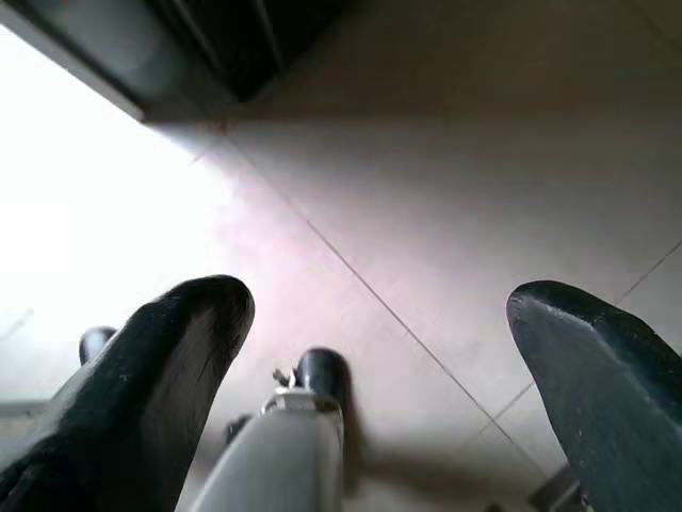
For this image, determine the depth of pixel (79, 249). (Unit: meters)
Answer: Approximately 0.653 m.
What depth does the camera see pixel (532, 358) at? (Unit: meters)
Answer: I'd estimate 0.093 m.
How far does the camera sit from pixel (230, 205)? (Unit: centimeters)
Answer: 64.7 cm or so.
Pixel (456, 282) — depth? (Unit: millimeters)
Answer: I'd say 624 mm.
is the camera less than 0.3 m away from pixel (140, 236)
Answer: No
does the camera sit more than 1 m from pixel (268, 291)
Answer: No
